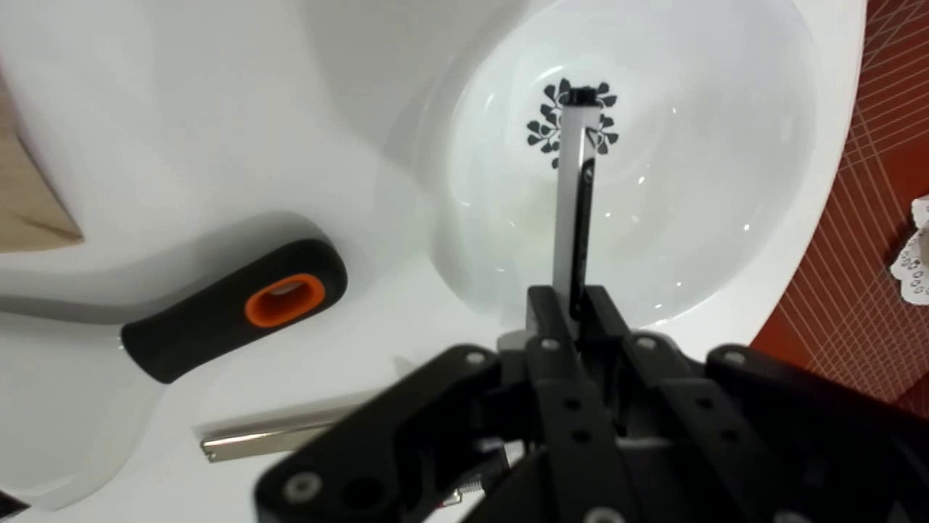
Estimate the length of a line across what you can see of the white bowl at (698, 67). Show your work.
Physical span ≈ 19.9 cm
Edges: (420, 163), (806, 163)
Span in pixels = 806 - 420 = 386 px
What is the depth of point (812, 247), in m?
0.658
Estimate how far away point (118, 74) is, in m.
0.214
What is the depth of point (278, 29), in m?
0.212
